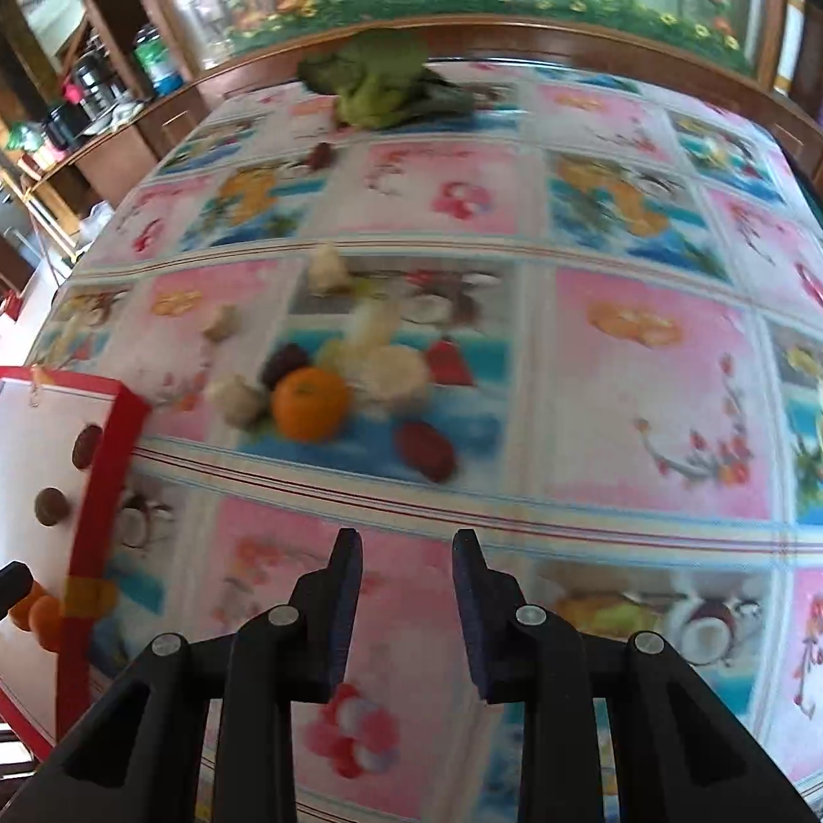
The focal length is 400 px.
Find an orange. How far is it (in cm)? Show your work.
Position in the image: (312, 398)
Opposite edges: (272, 392), (345, 416)
Apparent span = sqrt((345 - 272)^2 + (416 - 392)^2) = 77 px
Physical span: about 3.3 cm
Depth = focal length * physical span / apparent span = 400 * 3.3 / 77 = 17.1 cm
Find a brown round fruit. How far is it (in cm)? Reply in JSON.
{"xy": [86, 444], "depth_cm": 19.5}
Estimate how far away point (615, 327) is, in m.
0.176
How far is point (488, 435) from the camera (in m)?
0.168
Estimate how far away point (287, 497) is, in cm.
17.2
